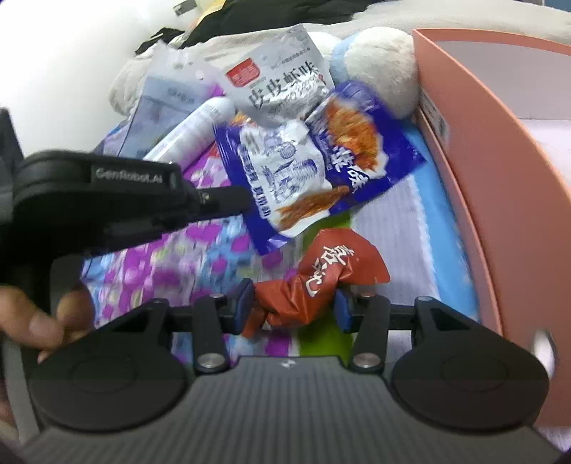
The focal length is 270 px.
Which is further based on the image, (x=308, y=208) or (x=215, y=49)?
(x=215, y=49)

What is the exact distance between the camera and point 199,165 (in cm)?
35.9

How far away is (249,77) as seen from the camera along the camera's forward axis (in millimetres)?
266

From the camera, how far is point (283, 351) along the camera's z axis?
0.546ft

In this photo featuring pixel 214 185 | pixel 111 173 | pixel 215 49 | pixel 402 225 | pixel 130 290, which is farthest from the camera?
pixel 215 49

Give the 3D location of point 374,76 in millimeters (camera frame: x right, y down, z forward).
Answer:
(86, -147, 232)

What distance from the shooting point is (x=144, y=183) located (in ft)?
0.359

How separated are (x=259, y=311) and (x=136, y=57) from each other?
190.7 cm

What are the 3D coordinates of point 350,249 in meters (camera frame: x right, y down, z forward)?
(0.031, 0.015, 0.131)

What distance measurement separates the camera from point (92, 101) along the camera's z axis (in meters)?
1.025

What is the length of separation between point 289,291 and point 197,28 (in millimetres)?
799

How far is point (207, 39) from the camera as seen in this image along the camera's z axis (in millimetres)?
552

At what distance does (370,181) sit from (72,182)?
201 millimetres

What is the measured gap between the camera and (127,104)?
2.418 feet

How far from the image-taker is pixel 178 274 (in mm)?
232

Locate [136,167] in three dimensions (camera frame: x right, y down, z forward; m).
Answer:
(-0.071, -0.025, 0.107)

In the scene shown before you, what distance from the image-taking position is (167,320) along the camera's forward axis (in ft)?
0.251

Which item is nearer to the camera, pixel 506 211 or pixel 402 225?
pixel 506 211

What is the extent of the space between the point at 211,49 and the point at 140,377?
0.673m

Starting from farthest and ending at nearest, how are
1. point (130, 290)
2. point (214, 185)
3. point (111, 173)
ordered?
point (214, 185) → point (130, 290) → point (111, 173)

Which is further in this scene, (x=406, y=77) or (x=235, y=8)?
(x=235, y=8)

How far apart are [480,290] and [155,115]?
429 mm

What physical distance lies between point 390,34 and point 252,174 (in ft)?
0.705
